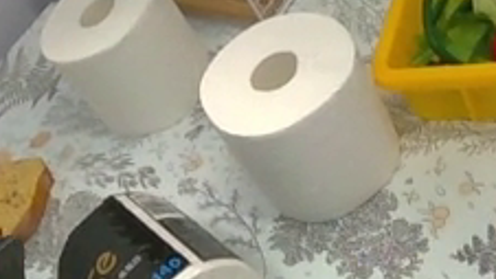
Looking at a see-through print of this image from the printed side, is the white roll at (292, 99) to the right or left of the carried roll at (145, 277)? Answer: right
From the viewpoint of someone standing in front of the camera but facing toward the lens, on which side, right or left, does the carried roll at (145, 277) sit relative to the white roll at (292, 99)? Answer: right
